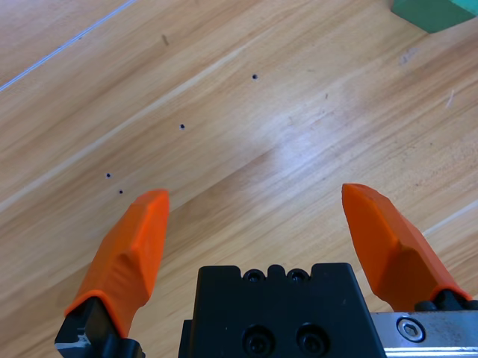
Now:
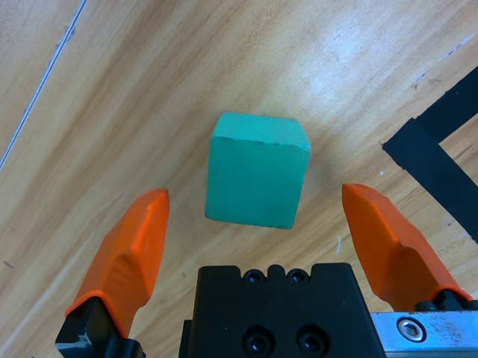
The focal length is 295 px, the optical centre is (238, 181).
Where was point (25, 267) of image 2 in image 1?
[179, 49]
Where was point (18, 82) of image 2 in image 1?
out of view
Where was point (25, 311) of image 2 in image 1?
[142, 105]
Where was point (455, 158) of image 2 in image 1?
out of view
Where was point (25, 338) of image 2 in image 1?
[117, 144]
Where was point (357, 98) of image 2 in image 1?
out of view
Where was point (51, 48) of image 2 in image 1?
out of view
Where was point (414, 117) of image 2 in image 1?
out of view
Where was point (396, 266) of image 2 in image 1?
on the gripper
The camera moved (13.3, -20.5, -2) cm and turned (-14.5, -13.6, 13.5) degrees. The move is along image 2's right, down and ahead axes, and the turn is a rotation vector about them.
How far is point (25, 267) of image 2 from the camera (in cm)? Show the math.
Match in image 1: (179, 49)
Lens distortion: small
Without the rotation = (179, 49) rotated by (14.5, 13.6, -13.5) degrees = (204, -35)
Parallax in y = -35 - 267 = -302 px
Pixels from centre = -35 - 181 = -216 px
Depth = (focal length * move down - pixels from centre * move ahead) / parallax = (295 * (-20.5) - (-216) * (-2)) / (-302) = (-6047.5 - 432) / (-302) = -6479.5 / (-302) = 21.5 cm
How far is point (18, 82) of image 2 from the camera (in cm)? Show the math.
Match in image 1: out of view, so can't triangulate
Depth ~ 15.2 cm
